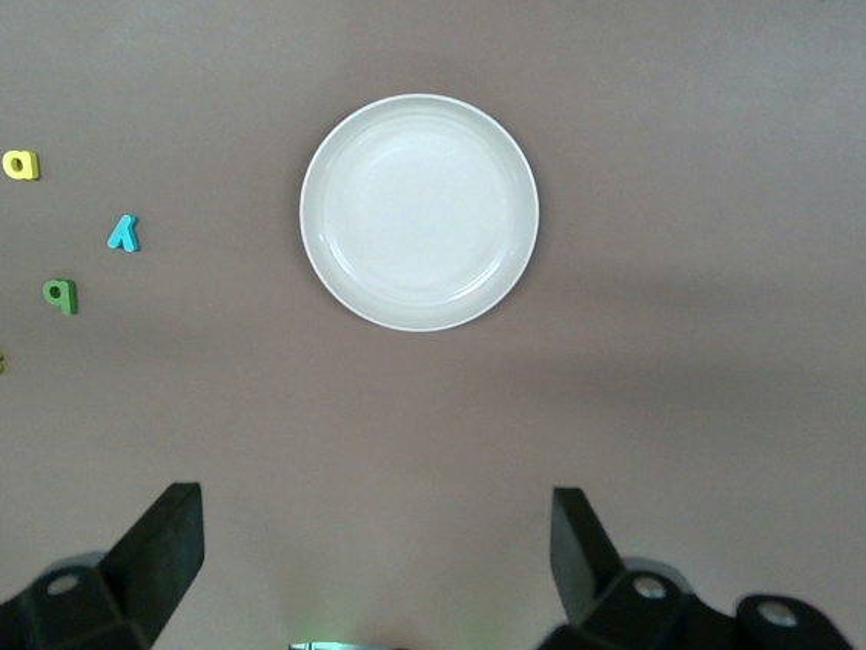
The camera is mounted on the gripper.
Operator: Must the jaws be moved left so they line up with the beige plate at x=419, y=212?
Robot: No.
Operator: Tell me how far into the scene the beige plate sits, measured from the camera. (Unit: mm)
Robot: 512 millimeters.
Operator: Looking through the gripper camera, what's the vertical distance between the gripper's aim line and the beige plate? (Unit: mm)
Robot: 80 millimeters up.
